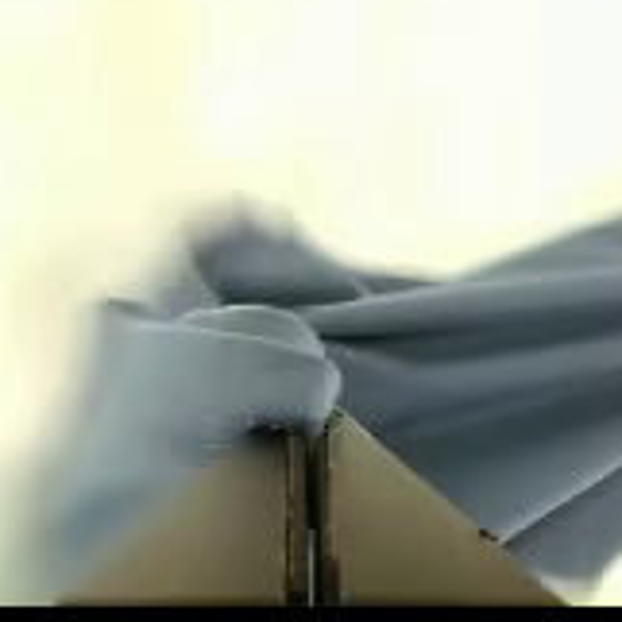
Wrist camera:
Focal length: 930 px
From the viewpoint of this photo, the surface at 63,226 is 40.8 cm away.
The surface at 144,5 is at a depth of 41.8 cm.
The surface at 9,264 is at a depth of 39.3 cm.
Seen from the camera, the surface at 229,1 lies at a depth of 44.9 cm.
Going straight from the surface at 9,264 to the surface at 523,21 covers 38.8 cm.
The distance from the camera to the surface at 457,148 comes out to 58.2 cm.
